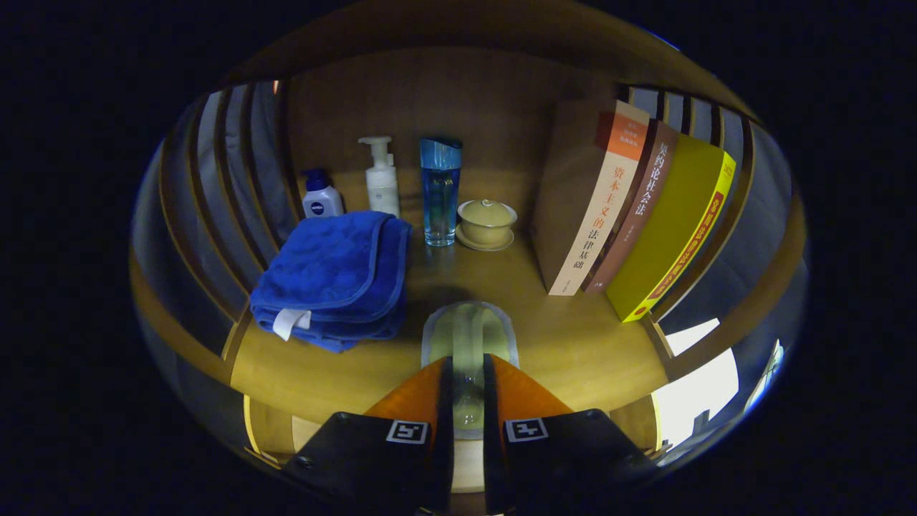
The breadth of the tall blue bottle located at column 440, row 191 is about 5 cm.
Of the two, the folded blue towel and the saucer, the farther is the saucer.
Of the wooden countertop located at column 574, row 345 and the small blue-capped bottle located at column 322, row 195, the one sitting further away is the small blue-capped bottle.
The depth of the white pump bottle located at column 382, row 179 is 29 cm.
